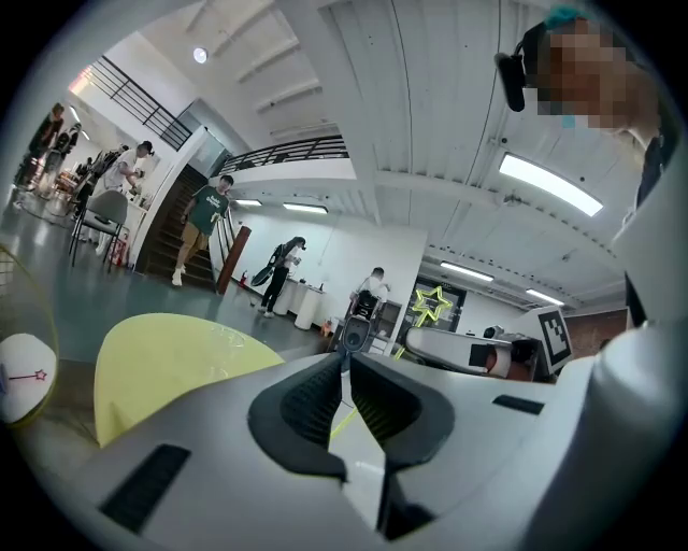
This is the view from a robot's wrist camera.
Operator: How far does the spot at [289, 227] lie from the point of view of this shot in metres? Use a full sentence.
Robot: The distance from the camera to the spot at [289, 227] is 3.83 meters.
Operator: What's the camera's distance to the spot at [225, 294] in metres? Use a full sentence.
Robot: The range from the camera to the spot at [225, 294] is 2.51 meters.
Operator: the spot at [319, 258] vs the spot at [361, 146], which is further away
Use a full sentence.
Robot: When the spot at [319, 258] and the spot at [361, 146] are compared by camera distance, the farther is the spot at [319, 258].
Operator: depth from camera for the spot at [284, 192]
Answer in metres. Use a full sentence.
Robot: The spot at [284, 192] appears at a camera distance of 3.39 meters.
Operator: Estimate the distance from the camera to the spot at [226, 147]. Answer in metres. Use a full sentence.
Robot: The spot at [226, 147] appears at a camera distance of 4.74 meters.
